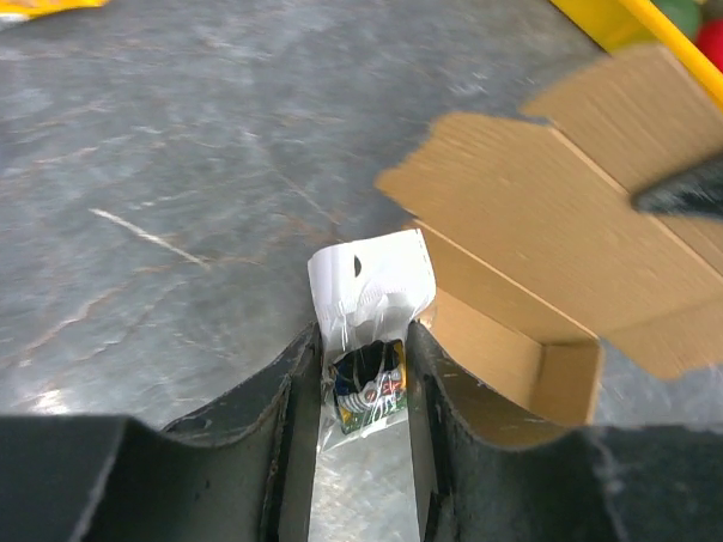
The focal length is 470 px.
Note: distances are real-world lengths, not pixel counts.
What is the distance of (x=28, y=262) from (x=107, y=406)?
8.6 cm

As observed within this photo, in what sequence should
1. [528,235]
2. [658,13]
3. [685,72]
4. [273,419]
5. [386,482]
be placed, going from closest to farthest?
[273,419], [685,72], [528,235], [386,482], [658,13]

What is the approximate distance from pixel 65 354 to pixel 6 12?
0.184m

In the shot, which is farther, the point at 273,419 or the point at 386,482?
the point at 386,482

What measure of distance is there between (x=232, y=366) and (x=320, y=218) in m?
0.111

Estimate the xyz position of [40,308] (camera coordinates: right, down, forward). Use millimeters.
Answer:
(-168, 19, 246)

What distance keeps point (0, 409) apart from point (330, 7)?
32.5cm

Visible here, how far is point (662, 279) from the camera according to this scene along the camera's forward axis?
0.863ft

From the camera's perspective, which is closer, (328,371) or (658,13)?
(328,371)

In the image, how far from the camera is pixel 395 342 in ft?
0.503

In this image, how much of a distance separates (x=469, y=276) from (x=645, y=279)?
0.101 meters

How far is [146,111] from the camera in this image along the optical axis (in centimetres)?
28.2

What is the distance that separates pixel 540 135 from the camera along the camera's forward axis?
8.08 inches

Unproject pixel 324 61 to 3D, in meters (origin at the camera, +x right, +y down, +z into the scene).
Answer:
(-0.026, -0.150, 0.336)

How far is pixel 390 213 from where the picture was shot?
13.35 inches

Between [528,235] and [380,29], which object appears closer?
[528,235]

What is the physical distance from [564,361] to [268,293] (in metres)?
0.225

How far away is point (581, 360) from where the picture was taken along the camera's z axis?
338 millimetres

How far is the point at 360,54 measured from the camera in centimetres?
34.9

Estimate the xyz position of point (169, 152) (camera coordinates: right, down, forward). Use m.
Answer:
(-0.115, -0.071, 0.284)

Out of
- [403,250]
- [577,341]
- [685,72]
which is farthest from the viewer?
[577,341]

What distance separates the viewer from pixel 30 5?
25.3 centimetres

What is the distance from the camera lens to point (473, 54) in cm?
39.5
